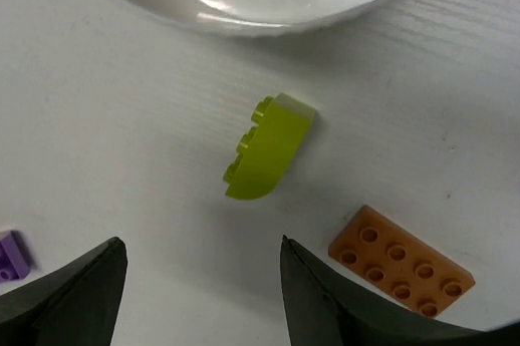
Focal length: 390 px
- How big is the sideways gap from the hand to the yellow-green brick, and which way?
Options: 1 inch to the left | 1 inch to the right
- 1 inch to the right
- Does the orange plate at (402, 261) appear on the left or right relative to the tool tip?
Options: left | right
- right
